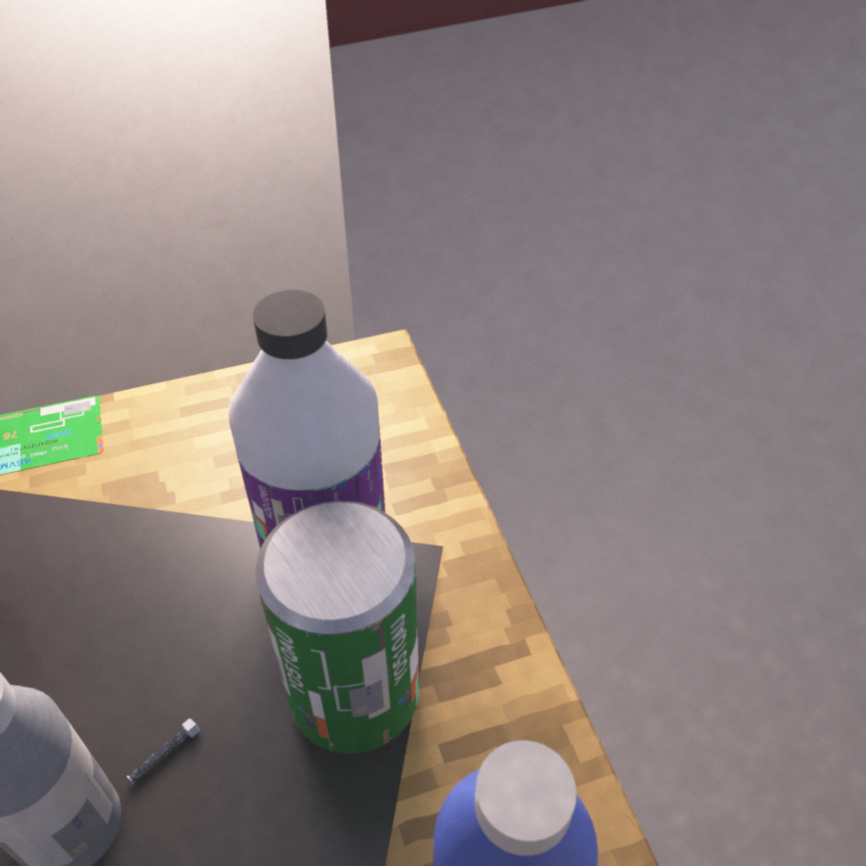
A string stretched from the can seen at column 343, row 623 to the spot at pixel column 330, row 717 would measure 7.8 cm.
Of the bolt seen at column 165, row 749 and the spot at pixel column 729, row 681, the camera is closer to the bolt seen at column 165, row 749.
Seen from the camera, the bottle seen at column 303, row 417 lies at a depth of 38.4 cm.
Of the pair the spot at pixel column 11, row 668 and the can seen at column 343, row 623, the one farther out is the spot at pixel column 11, row 668.
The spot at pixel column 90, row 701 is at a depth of 45.3 cm.
